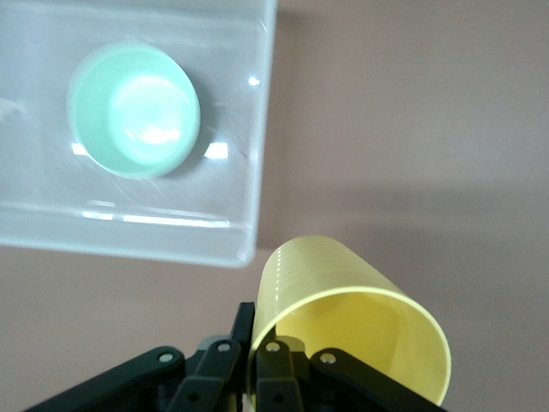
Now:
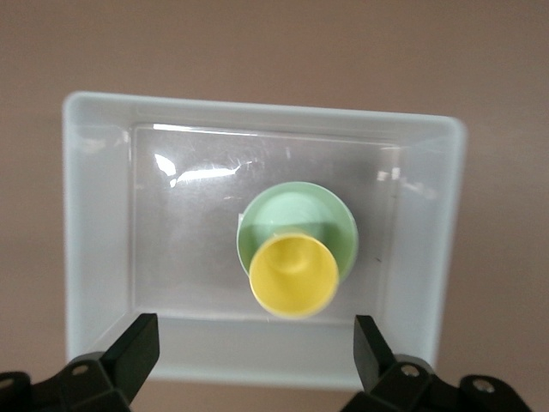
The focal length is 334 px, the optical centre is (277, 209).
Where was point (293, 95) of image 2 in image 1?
out of view
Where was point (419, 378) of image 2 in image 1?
on the gripper
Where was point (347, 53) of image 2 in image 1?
out of view
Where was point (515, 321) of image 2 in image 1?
[397, 233]
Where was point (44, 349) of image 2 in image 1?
out of view
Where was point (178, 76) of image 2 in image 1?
out of view
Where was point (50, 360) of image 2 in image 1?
out of view
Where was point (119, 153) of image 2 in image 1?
out of view
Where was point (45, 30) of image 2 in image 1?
out of view
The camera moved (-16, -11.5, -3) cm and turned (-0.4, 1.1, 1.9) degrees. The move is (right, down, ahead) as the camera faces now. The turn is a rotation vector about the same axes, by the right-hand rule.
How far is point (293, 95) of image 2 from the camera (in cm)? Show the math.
Match in image 1: out of view, so can't triangulate
Depth ≈ 35.6 cm
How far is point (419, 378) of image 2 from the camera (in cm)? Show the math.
Match in image 1: it moves with the camera, so can't triangulate
Depth ≈ 10.0 cm
